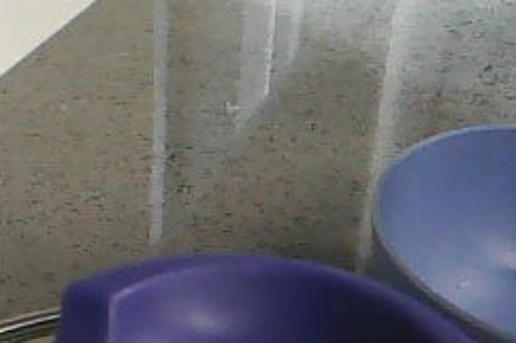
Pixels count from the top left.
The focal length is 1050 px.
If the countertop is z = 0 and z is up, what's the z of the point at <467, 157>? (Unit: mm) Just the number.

60

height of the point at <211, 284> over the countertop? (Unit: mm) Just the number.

199

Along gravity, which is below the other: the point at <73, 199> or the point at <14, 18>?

point at <73, 199>

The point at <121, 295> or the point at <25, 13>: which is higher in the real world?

point at <121, 295>

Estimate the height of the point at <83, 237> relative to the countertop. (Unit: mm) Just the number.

0

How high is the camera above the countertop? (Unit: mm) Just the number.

281

